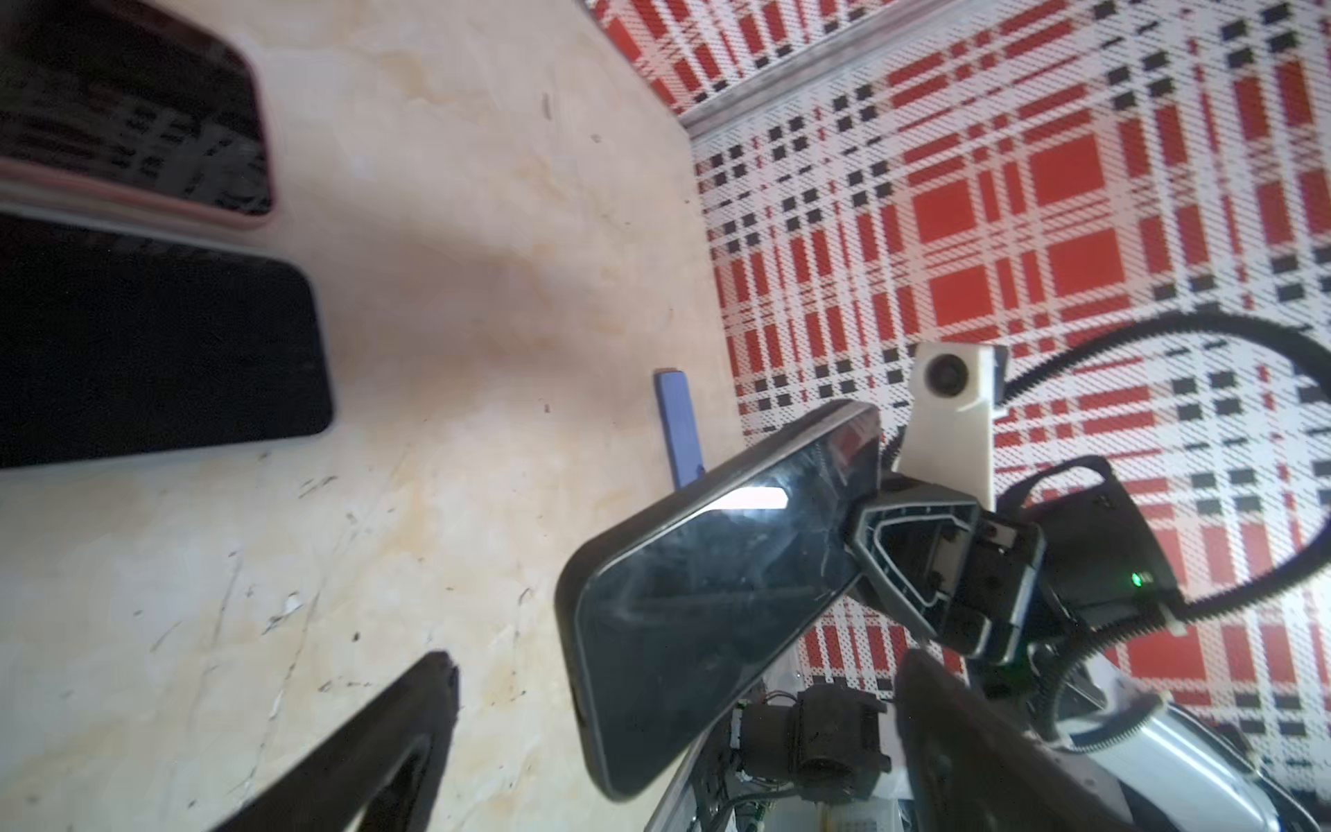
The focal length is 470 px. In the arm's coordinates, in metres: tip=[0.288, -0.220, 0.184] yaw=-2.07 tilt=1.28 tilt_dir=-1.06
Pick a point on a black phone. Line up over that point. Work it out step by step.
Black phone: at (686, 596)
Spot straight below the gripper: (245, 685)
Error right in the picture ≈ 0.029 m
Error up in the picture ≈ 0.019 m
Picture right, in the arm's axes = (cos(yaw), sin(yaw)) = (cos(-2.07), sin(-2.07)) = (-0.479, -0.878)
Picture up, in the arm's axes = (-sin(yaw), cos(yaw)) = (0.878, -0.479)
Move = error right × picture right + error up × picture up = 0.029 × (-0.479, -0.878) + 0.019 × (0.878, -0.479) = (0.003, -0.035) m
New position = tip + move = (0.288, -0.220) + (0.003, -0.035) = (0.291, -0.255) m
Distance to move = √(0.003² + (-0.035)²) = 0.035 m
Lined up already (within 0.02 m)? 0.035 ≥ 0.02, so no
